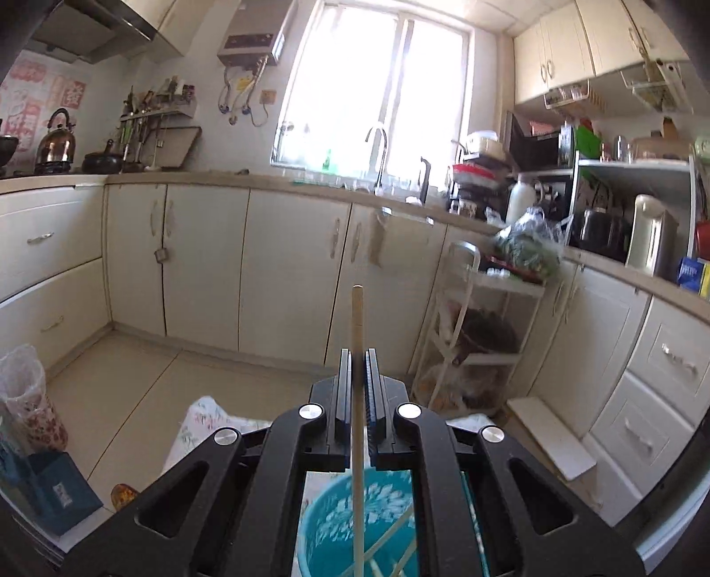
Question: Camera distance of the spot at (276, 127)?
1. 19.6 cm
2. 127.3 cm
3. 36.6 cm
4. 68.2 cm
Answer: 2

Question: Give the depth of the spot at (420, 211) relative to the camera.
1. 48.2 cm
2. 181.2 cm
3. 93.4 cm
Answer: 3

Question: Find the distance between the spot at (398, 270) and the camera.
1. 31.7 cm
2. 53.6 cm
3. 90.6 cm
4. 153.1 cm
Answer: 3

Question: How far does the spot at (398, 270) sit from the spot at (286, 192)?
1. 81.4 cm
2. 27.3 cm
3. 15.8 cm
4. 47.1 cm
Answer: 4

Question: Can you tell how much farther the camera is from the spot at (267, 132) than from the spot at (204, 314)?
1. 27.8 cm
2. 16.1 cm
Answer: 1

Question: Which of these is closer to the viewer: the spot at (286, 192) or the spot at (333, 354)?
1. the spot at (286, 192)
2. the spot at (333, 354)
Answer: 1

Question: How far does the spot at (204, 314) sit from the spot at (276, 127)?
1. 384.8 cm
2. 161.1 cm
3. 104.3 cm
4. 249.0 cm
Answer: 3

